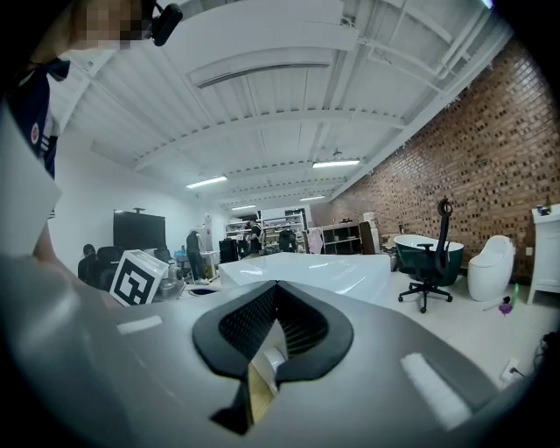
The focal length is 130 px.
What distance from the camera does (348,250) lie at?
2.663m

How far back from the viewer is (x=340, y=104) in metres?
1.649

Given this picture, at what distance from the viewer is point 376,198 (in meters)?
3.162

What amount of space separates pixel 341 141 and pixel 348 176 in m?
2.006

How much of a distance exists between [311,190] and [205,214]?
3946mm

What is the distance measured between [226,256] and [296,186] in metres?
3.185

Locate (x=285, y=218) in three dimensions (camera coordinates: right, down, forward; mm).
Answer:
(217, -91, 4530)

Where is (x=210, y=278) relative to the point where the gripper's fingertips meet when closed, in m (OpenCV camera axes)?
(-1.812, 1.474, 3.009)

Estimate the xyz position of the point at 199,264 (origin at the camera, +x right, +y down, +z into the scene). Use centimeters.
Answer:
(-187.4, 102.3, 274.4)

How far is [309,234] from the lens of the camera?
2.246 m

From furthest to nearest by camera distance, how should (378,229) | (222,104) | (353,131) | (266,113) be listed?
(378,229) > (353,131) > (266,113) > (222,104)

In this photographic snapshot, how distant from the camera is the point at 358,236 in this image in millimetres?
2423

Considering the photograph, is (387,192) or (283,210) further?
(283,210)

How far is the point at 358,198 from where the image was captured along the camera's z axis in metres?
4.056

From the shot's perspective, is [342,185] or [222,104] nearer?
[222,104]

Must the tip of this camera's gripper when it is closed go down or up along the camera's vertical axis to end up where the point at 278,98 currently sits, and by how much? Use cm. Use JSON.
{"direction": "up", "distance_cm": 185.6}

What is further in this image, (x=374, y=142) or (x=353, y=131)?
(x=374, y=142)

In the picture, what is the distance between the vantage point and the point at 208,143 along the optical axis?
2.252 metres

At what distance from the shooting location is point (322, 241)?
225.8 centimetres

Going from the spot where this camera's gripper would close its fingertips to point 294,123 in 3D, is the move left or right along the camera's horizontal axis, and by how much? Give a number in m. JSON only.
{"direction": "right", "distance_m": 0.257}

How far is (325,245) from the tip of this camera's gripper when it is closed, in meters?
2.381

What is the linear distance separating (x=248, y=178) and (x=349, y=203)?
374.5 centimetres

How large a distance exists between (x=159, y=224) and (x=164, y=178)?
145.2 centimetres

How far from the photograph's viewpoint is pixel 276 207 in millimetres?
4602

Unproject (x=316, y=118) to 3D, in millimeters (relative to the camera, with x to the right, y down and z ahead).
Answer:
(595, -1651, 1786)

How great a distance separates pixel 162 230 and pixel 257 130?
2894mm

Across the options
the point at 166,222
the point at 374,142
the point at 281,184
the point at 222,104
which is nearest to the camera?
the point at 222,104
